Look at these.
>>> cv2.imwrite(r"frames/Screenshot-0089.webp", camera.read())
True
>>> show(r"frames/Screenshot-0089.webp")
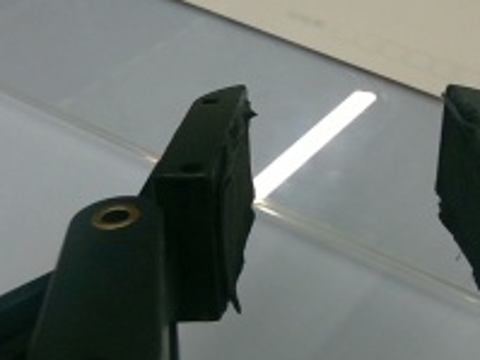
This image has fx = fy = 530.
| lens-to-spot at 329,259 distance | 157 millimetres |
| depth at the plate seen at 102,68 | 204 millimetres |
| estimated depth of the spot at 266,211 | 167 millimetres |
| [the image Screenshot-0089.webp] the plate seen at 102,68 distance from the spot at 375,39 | 107 millimetres |
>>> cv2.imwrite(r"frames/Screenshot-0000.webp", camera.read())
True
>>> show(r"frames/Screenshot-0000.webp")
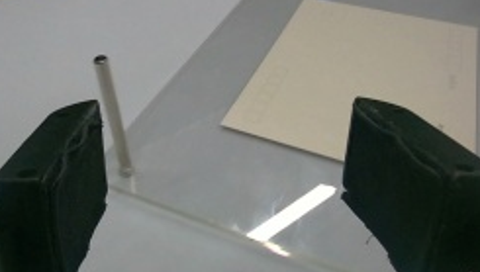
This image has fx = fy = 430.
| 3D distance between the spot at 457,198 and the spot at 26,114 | 240 millimetres |
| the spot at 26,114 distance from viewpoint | 248 millimetres |
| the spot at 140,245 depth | 185 millimetres |
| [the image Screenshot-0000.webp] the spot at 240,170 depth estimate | 222 millimetres |
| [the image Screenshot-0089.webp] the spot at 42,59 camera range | 209 millimetres |
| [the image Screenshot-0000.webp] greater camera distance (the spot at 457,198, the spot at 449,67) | The spot at 449,67 |
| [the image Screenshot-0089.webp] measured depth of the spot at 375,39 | 205 millimetres |
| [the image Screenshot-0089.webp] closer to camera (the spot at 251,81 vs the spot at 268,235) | The spot at 268,235 |
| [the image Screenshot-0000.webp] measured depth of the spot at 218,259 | 182 millimetres |
